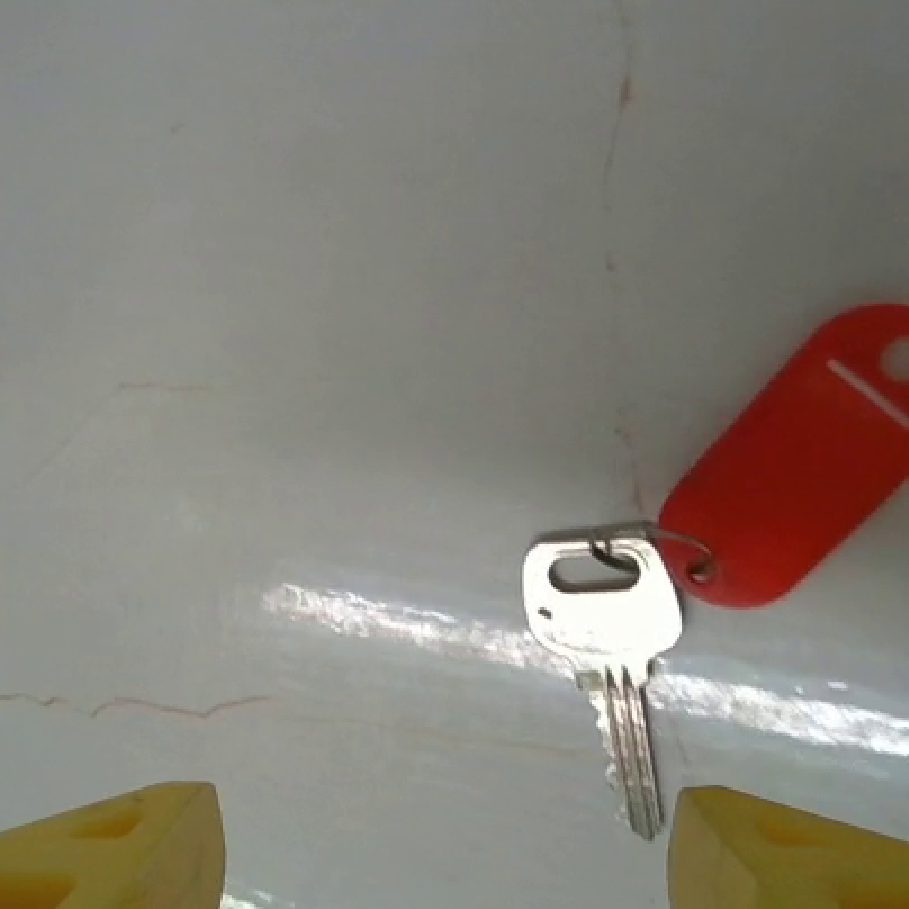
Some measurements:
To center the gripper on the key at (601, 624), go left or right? Right.
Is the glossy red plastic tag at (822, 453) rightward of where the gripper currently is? Yes.
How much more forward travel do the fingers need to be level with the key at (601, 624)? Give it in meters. ~0.048 m.
